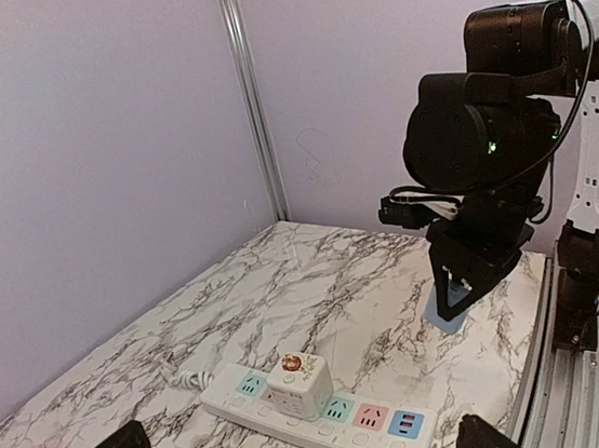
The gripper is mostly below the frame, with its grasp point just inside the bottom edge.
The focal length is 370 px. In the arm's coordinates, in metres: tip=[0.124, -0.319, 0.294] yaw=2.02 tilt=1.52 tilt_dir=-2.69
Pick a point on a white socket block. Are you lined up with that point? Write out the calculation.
White socket block: at (298, 381)
Going straight down, the gripper lands: below the picture
Gap right in the picture ≈ -0.042 m
Gap up in the picture ≈ 0.212 m
Picture right, in the arm's axes = (cos(yaw), sin(yaw)) = (cos(2.02), sin(2.02)) = (-0.434, 0.901)
Picture up, in the arm's axes = (-sin(yaw), cos(yaw)) = (-0.901, -0.434)
Move = gap right × picture right + gap up × picture up = -0.042 × (-0.434, 0.901) + 0.212 × (-0.901, -0.434) = (-0.173, -0.130) m
Target = tip + move = (0.124, -0.319) + (-0.173, -0.130) = (-0.049, -0.449) m
Length of the move = √((-0.173)² + (-0.130)²) = 0.216 m
Lined up (within 0.02 m)? 0.216 ≥ 0.02, so no
